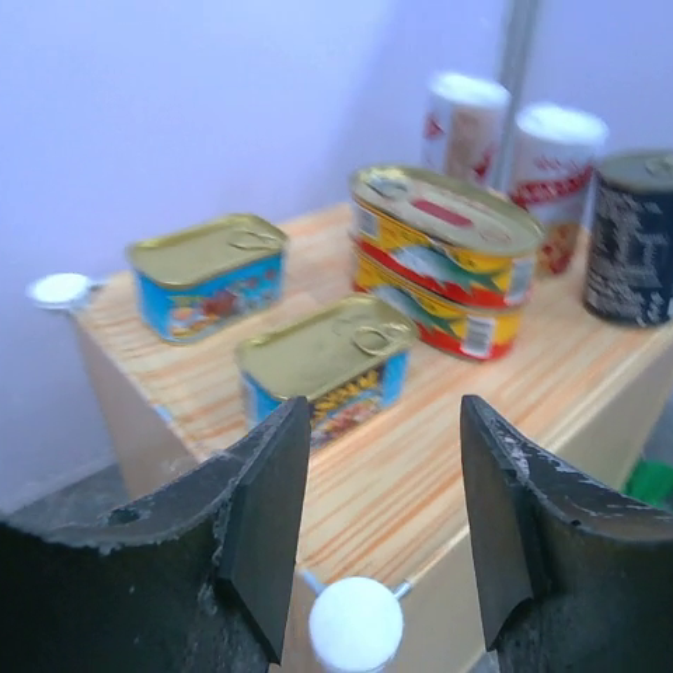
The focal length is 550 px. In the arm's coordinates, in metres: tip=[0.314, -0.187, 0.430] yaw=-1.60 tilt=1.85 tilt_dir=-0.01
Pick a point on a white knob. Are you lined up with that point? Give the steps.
White knob: pixel (356, 620)
Going straight down, the gripper lands at: (364, 618)
Error right in the image ≈ -0.003 m
Error up in the image ≈ 0.000 m
Image right, in the arm's axes = (cos(yaw), sin(yaw)) = (cos(-1.60), sin(-1.60)) = (-0.029, -1.000)
Image up, in the arm's axes = (-sin(yaw), cos(yaw)) = (1.000, -0.029)
Move = error right * image right + error up * image up = -0.003 * (-0.029, -1.000) + 0.000 * (1.000, -0.029) = (0.000, 0.003) m
Goal = tip + move = (0.314, -0.187) + (0.000, 0.003) = (0.314, -0.184) m
Length of the move = sqrt(0.000^2 + 0.003^2) = 0.003 m
Lined up (within 0.02 m)? 0.003 < 0.02, so yes
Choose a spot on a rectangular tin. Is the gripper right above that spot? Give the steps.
Rectangular tin: pixel (341, 358)
Going straight down, the gripper lands at: (364, 618)
Error right in the image ≈ -0.018 m
Error up in the image ≈ 0.122 m
Image right, in the arm's axes = (cos(yaw), sin(yaw)) = (cos(-1.60), sin(-1.60)) = (-0.029, -1.000)
Image up, in the arm's axes = (-sin(yaw), cos(yaw)) = (1.000, -0.029)
Move = error right * image right + error up * image up = -0.018 * (-0.029, -1.000) + 0.122 * (1.000, -0.029) = (0.123, 0.014) m
Goal = tip + move = (0.314, -0.187) + (0.123, 0.014) = (0.437, -0.173) m
Length of the move = sqrt(0.123^2 + 0.014^2) = 0.124 m
Lined up (within 0.02 m)? 0.124 >= 0.02, so no
